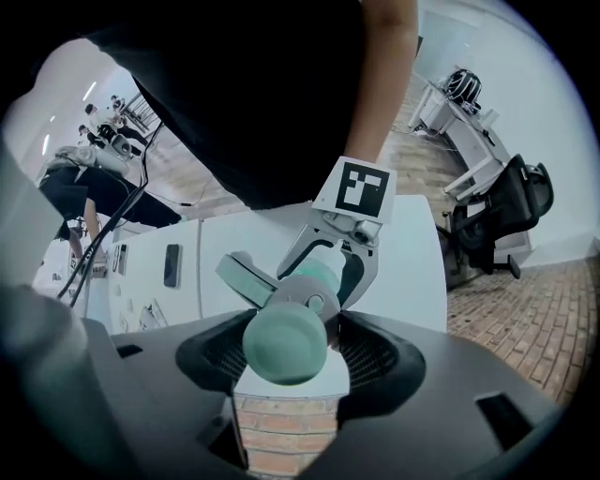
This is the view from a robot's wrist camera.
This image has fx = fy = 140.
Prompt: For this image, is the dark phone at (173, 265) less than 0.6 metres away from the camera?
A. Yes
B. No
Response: A. Yes

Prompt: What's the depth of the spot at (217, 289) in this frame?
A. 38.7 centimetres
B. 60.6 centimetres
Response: A. 38.7 centimetres

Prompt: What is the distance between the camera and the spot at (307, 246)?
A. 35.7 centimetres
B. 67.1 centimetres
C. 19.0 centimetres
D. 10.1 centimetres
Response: C. 19.0 centimetres

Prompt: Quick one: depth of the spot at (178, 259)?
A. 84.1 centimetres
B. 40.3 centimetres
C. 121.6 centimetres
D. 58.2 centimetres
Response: B. 40.3 centimetres

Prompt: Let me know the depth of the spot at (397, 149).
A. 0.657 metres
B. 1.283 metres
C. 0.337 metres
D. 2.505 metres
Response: B. 1.283 metres

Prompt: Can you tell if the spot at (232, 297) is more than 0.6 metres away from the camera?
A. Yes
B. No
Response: B. No

